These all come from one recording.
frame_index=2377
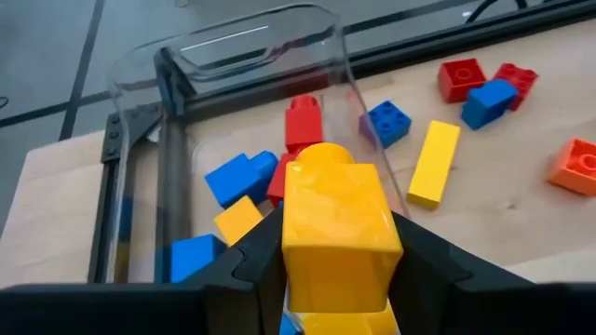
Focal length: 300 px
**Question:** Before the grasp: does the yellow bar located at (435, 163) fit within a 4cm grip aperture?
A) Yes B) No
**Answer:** A

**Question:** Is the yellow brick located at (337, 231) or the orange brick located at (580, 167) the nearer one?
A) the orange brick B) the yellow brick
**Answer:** B

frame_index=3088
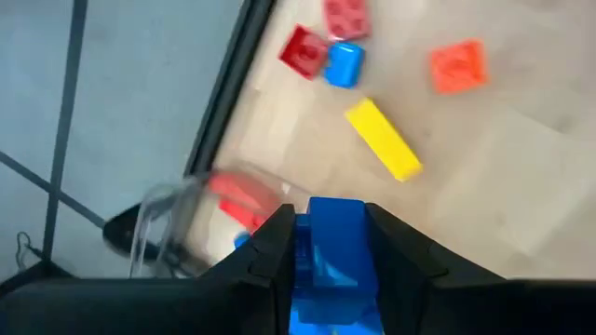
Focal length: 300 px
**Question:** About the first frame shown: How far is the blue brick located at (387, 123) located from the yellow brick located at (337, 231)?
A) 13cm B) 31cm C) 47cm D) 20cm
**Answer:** D

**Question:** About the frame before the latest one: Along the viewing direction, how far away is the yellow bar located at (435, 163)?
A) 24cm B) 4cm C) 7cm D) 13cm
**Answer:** A

